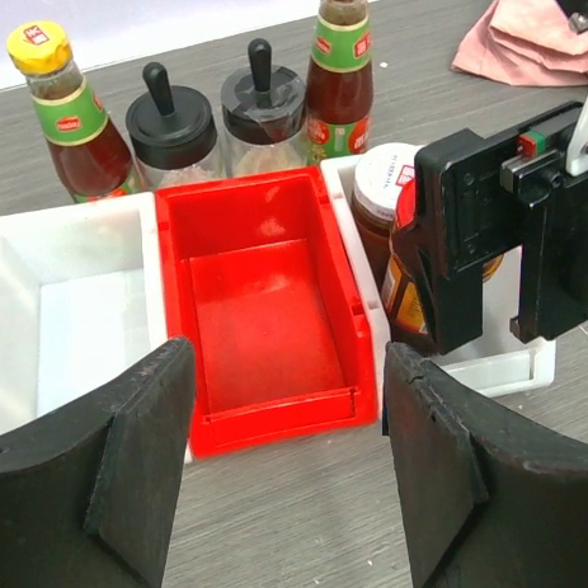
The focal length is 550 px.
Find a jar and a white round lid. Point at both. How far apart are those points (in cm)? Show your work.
Jar: pixel (264, 86), depth ≈ 38.8 cm
White round lid: pixel (385, 172), depth ≈ 36.7 cm
Gap across the image ≈ 10.4 cm
Depth gap = 38.8 - 36.7 = 2.1 cm
Straight-line distance = √(gap across the image² + depth gap²) = √(10.4² + 2.1²) = 10.6 cm
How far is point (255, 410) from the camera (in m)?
0.338
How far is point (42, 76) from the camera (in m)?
0.310
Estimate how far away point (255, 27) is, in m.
0.610
